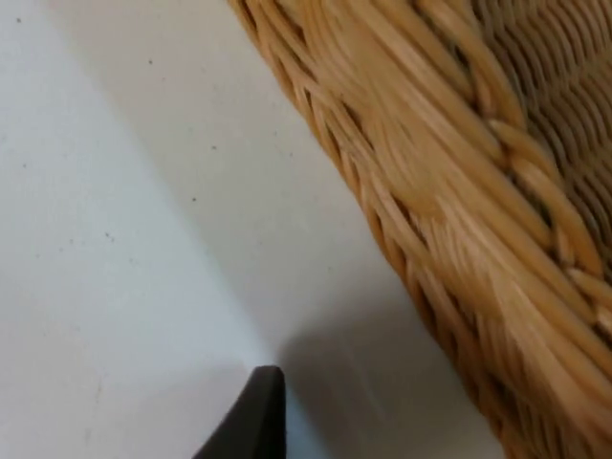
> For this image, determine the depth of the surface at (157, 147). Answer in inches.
5.3 inches.
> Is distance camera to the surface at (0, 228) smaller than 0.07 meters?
Nope.
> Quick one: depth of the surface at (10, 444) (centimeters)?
11.1 centimeters.
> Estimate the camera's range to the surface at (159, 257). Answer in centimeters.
13.0 centimeters.
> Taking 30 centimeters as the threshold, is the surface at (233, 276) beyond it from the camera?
Nope.
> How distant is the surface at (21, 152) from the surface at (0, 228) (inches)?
0.7 inches.
